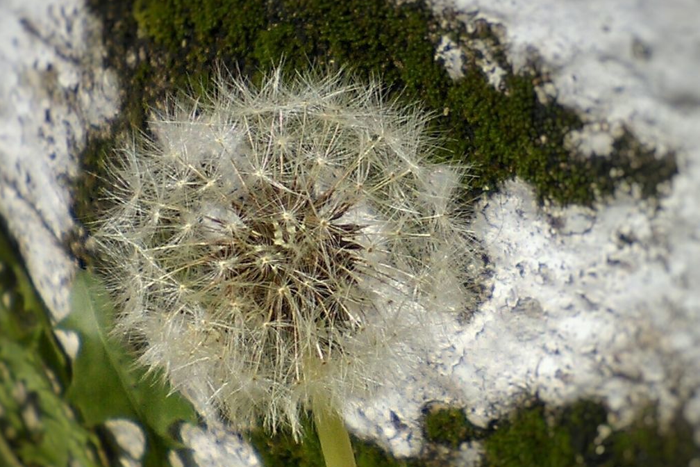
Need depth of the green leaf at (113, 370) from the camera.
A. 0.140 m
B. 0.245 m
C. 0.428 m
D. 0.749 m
A
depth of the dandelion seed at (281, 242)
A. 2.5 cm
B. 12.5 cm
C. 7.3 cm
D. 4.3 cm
B
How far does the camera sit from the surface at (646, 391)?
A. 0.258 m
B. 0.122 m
B
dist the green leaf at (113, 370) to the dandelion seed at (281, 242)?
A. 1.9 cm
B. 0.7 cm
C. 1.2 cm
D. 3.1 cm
D
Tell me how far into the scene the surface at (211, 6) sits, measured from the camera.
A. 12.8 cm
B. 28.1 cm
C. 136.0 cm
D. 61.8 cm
A
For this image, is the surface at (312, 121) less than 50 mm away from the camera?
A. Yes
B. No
B
